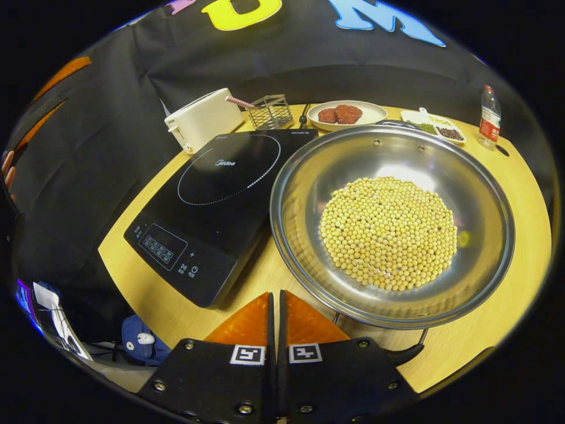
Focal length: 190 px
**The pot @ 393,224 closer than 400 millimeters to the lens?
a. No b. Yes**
b.

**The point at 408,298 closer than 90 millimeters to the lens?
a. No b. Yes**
a.

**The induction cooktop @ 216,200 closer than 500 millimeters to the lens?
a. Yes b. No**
a.

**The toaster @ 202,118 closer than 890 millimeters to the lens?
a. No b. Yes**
b.

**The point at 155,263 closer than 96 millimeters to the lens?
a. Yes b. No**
b.

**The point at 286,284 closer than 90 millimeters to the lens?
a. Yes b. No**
b.

